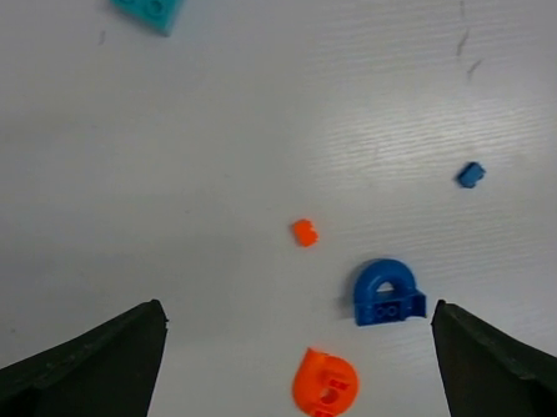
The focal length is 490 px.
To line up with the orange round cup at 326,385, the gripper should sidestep right.
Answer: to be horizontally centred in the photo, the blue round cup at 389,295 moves left.
